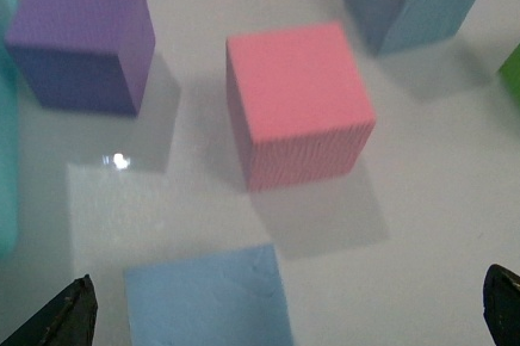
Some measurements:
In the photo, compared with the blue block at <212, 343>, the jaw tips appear higher.
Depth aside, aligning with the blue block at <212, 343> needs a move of 1 in left and 3 in down.
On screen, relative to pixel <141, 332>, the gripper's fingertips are higher.
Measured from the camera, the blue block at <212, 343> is 7 in away.
